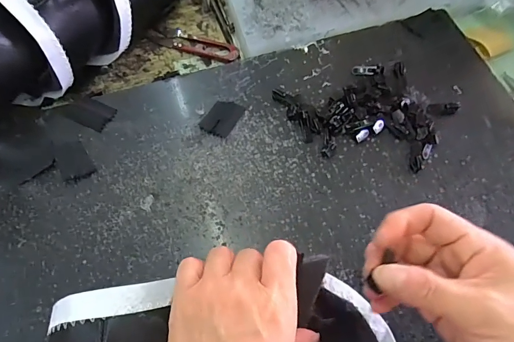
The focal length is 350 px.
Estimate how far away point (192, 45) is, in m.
0.389
